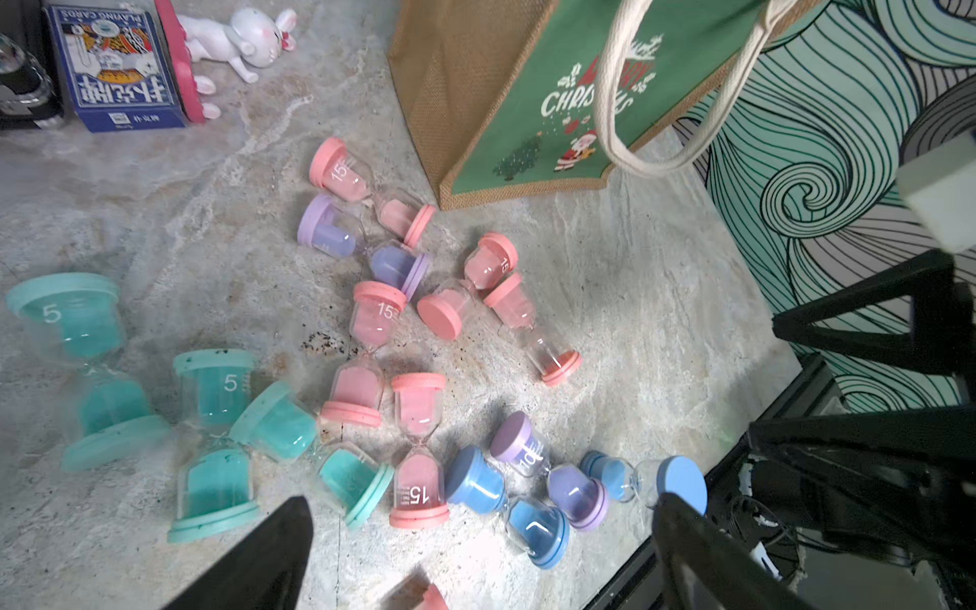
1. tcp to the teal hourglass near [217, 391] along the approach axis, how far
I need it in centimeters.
10.4 centimeters
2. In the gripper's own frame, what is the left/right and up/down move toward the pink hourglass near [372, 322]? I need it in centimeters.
left: 8.3 centimeters, down: 3.7 centimeters
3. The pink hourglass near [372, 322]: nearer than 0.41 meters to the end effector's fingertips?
yes
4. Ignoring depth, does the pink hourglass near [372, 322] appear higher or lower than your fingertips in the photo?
higher
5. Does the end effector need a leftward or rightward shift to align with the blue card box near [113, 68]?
left
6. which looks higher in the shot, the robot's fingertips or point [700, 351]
point [700, 351]
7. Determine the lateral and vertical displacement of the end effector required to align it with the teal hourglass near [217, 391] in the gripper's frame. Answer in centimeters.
left: 16.2 centimeters, down: 4.8 centimeters
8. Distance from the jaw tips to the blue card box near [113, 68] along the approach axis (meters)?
0.239 meters
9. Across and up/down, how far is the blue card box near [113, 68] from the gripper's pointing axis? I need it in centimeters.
left: 27.1 centimeters, up: 12.5 centimeters
